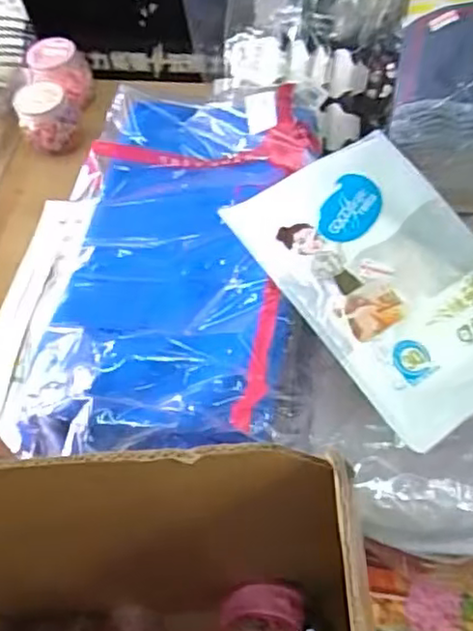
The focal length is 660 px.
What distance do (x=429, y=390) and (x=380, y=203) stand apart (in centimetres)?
15.4

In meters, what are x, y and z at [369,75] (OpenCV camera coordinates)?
(0.132, -0.237, 0.658)

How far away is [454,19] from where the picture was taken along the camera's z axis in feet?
1.841

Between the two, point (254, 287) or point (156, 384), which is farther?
point (254, 287)

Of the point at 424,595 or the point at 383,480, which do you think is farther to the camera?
the point at 424,595

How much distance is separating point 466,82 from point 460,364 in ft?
0.749

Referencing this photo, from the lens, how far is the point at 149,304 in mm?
494

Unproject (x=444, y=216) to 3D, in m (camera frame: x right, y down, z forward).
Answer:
(0.167, -0.079, 0.524)

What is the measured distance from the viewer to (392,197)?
0.519 m

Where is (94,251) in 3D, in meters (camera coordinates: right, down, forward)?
(-0.114, -0.051, 0.537)

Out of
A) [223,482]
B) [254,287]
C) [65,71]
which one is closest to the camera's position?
[223,482]

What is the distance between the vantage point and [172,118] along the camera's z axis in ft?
2.069

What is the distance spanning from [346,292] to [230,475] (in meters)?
0.180

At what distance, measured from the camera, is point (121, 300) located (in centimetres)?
50.2

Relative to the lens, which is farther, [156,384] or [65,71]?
[65,71]

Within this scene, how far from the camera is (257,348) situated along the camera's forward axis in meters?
0.432

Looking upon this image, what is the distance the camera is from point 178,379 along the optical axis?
0.414m

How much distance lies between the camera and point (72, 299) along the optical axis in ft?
1.653

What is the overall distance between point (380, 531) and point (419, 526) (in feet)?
0.085

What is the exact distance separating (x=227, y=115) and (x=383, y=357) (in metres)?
0.286

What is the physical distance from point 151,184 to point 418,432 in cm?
31.5

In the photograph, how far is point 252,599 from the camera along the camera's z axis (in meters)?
0.590

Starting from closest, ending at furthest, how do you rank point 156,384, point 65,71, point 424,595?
point 156,384 < point 65,71 < point 424,595
